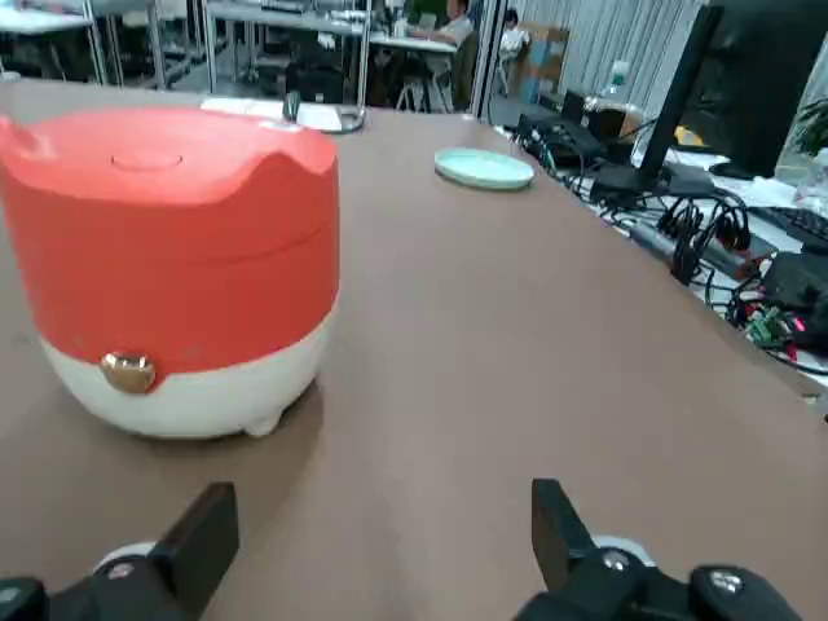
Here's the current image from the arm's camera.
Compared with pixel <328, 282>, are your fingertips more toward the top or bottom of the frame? The fingertips are nearer the bottom of the frame than pixel <328, 282>.
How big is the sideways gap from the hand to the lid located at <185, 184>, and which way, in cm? The lateral move that lines the hand up with the lid located at <185, 184> is 9.4 cm to the left.
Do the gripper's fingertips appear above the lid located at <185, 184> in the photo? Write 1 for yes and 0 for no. 0.
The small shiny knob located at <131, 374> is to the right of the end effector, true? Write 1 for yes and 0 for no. 0
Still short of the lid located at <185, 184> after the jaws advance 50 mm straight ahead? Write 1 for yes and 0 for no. 1
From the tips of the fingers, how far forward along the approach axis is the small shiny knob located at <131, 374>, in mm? Projected onto the approach axis, the distance from the fingertips to the small shiny knob located at <131, 374> comes to 95 mm.
